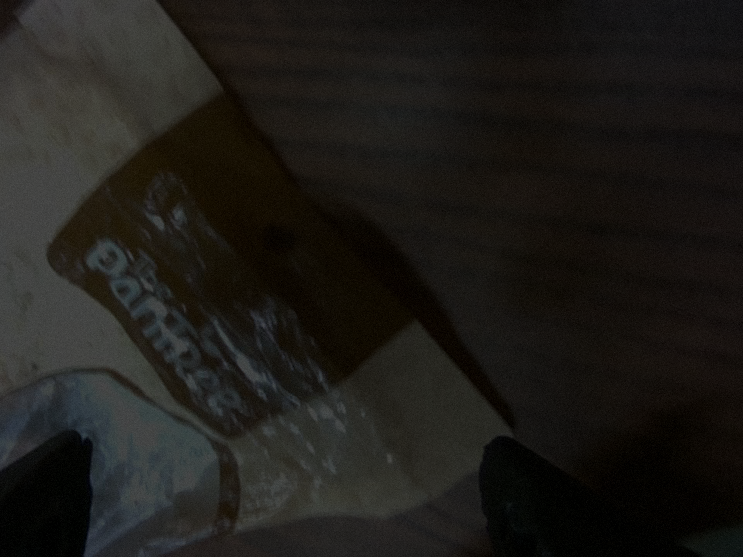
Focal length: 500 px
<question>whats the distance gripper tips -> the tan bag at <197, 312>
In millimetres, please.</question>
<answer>43 mm</answer>
